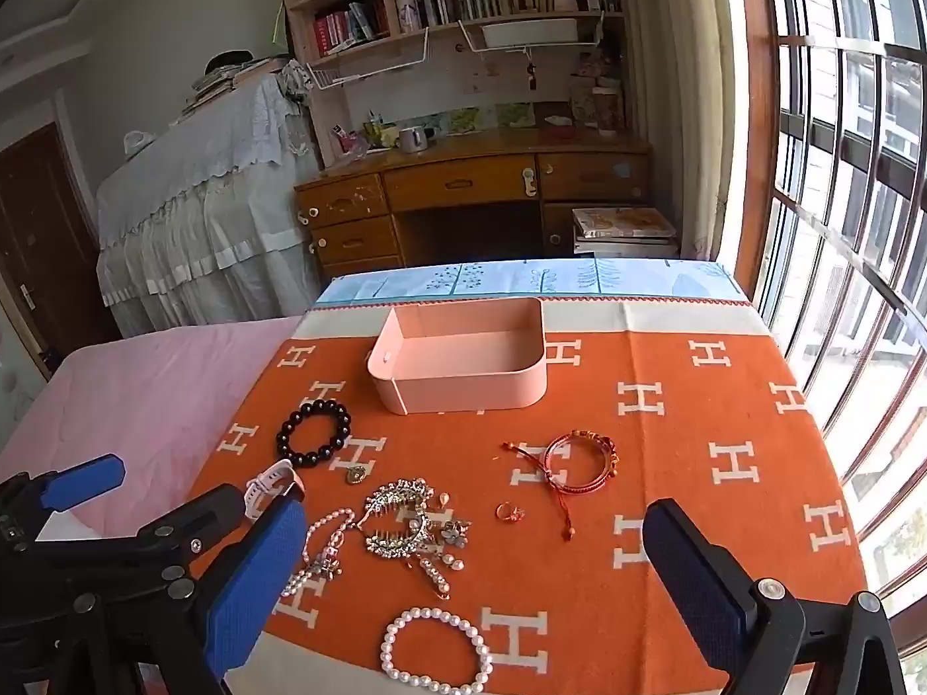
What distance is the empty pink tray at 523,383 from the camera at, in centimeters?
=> 36.9cm.
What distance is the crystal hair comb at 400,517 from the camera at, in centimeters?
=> 32.3cm.
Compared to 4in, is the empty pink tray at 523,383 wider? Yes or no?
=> Yes.
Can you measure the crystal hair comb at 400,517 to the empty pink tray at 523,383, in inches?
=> 6.4in.
